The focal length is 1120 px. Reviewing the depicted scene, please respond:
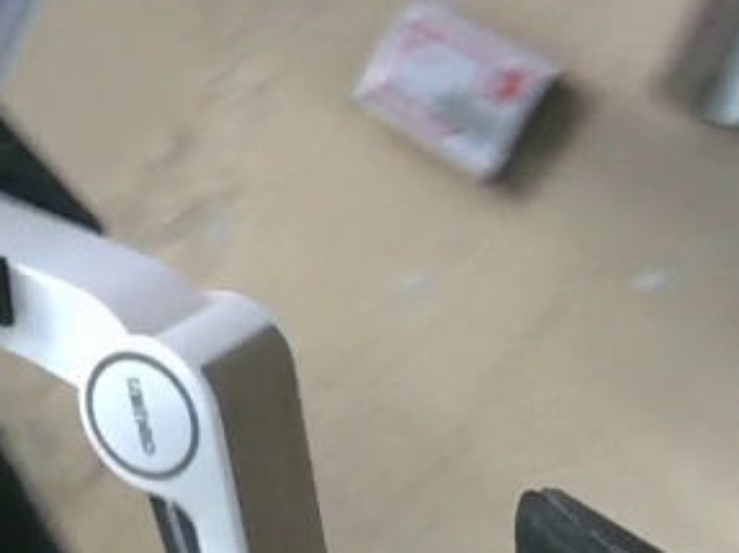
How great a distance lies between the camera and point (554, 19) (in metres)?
0.358

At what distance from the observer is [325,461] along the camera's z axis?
37.1cm

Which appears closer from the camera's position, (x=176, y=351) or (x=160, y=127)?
(x=176, y=351)

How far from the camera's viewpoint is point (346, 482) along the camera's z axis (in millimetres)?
363

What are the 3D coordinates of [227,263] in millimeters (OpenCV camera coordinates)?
(-56, -5, 433)

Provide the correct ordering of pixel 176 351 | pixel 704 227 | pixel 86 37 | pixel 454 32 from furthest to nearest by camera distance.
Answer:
pixel 86 37, pixel 454 32, pixel 704 227, pixel 176 351

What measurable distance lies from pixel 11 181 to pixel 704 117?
7.37 inches

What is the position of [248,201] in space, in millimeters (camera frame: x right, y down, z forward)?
(-48, -28, 435)

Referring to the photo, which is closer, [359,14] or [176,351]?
[176,351]

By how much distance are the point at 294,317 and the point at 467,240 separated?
3.00 inches

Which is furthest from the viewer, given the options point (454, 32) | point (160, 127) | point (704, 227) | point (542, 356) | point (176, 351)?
point (160, 127)

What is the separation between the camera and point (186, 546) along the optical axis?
0.568ft

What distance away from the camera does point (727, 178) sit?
303mm

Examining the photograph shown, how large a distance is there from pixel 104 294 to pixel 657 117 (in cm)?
19.9

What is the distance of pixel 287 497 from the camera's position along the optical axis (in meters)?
0.176

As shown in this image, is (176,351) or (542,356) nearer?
(176,351)

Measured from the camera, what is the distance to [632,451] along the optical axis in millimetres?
299

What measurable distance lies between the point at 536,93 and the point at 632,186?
0.127ft

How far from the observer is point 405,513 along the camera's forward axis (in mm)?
343

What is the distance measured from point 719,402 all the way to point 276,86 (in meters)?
0.224

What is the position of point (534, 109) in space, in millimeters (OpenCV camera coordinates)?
(46, -47, 337)

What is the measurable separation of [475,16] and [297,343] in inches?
4.86

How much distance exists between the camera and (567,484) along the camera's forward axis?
30.9 centimetres
